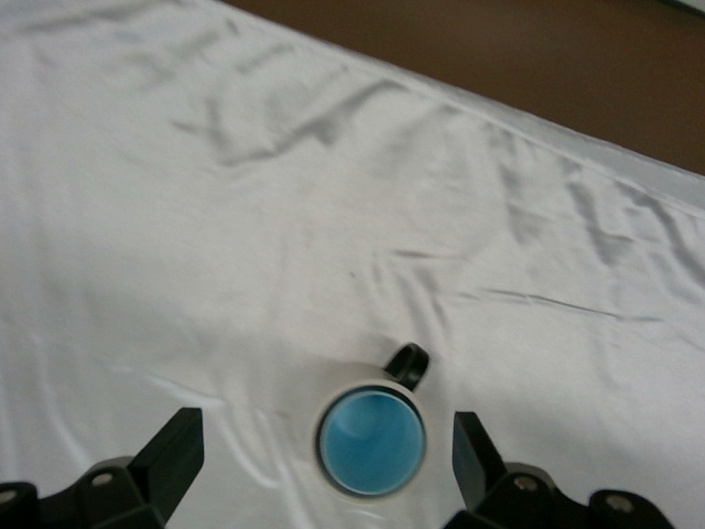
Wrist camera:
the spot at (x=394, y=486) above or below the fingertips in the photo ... below
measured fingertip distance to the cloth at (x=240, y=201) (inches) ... 11.1
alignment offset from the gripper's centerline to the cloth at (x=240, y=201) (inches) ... 3.8 to the left, 4.1 up
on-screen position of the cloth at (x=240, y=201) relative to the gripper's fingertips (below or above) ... above
